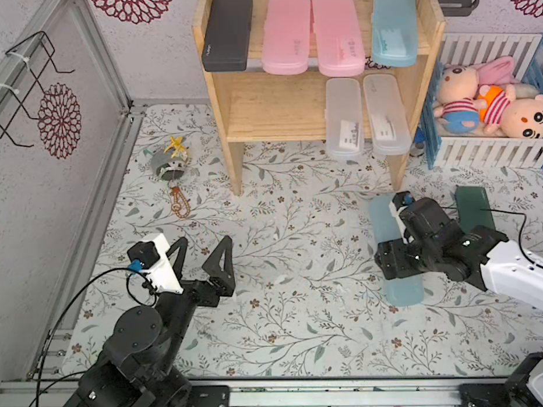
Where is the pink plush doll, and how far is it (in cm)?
(460, 87), 106.4 cm
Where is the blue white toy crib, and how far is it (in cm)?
(536, 63), 116.7 cm
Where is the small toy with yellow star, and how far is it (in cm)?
(172, 163), 102.7 cm
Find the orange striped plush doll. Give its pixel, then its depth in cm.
(517, 110), 102.7 cm
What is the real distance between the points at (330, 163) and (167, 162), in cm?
39.6
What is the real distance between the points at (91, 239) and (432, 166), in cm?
82.7
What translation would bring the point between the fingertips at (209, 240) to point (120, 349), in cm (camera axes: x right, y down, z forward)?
-5.7, 8.3, -20.5
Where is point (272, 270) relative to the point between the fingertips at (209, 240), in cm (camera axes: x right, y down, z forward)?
8.7, 11.0, 20.3
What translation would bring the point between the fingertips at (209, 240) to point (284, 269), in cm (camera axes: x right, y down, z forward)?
11.1, 10.9, 20.6
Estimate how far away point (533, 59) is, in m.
1.156
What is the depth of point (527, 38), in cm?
110.6
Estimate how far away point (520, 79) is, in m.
1.197
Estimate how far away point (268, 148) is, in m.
1.141
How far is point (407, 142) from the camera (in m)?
0.861
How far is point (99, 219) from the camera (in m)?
1.024
